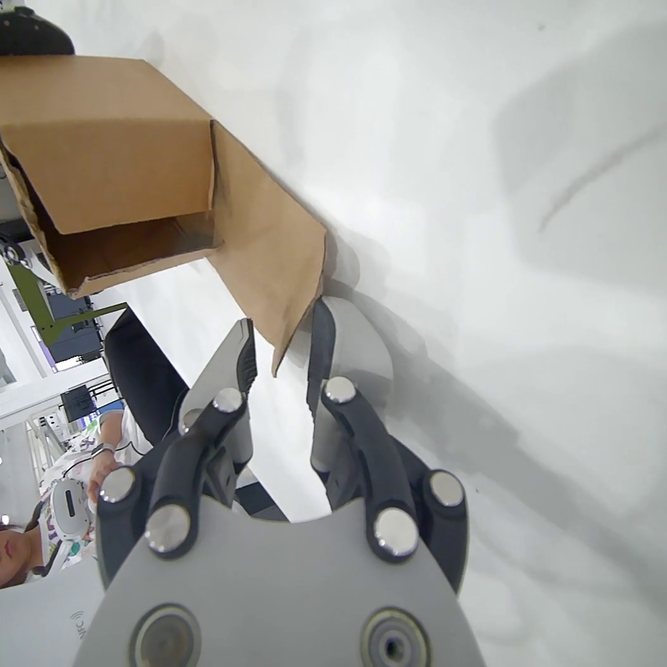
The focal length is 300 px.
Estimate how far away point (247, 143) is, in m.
0.120
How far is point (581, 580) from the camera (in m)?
0.075
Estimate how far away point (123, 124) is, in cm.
10.7
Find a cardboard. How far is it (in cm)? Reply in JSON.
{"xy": [128, 184], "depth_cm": 12.1}
